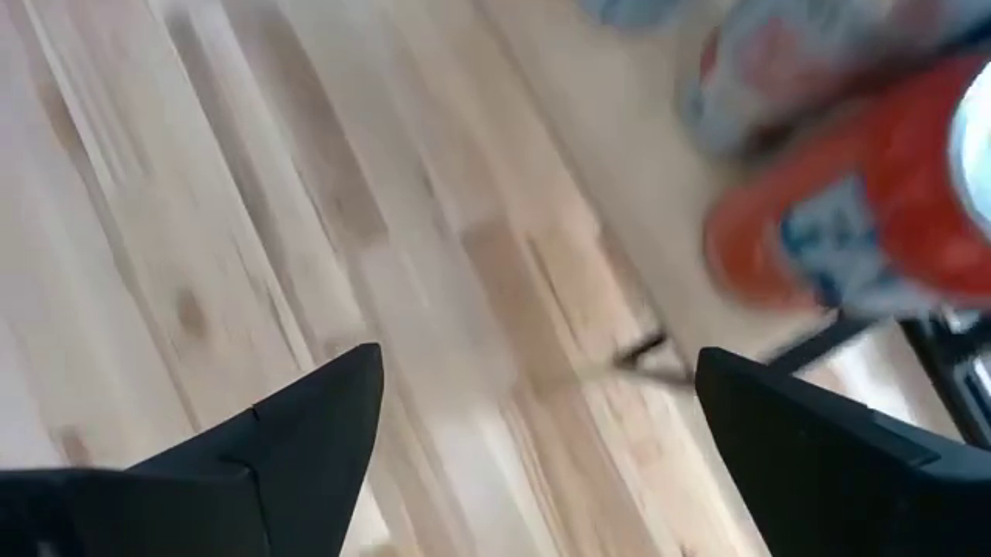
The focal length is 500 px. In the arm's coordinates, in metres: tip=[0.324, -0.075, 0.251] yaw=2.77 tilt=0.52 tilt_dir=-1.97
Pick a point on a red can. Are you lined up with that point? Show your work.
Red can: pixel (867, 201)
Where the gripper would land: (515, 360)
Error right in the image ≈ 0.082 m
Error up in the image ≈ 0.041 m
Image right, in the arm's axes = (cos(yaw), sin(yaw)) = (cos(2.77), sin(2.77)) = (-0.932, 0.363)
Image up, in the arm's axes = (-sin(yaw), cos(yaw)) = (-0.363, -0.932)
Move = error right · image right + error up · image up = 0.082 · (-0.932, 0.363) + 0.041 · (-0.363, -0.932) = (-0.091, -0.008) m
Target = tip + move = (0.324, -0.075) + (-0.091, -0.008) = (0.233, -0.083) m
Length of the move = √((-0.091)² + (-0.008)²) = 0.091 m
Lined up (within 0.02 m)? 0.091 ≥ 0.02, so no
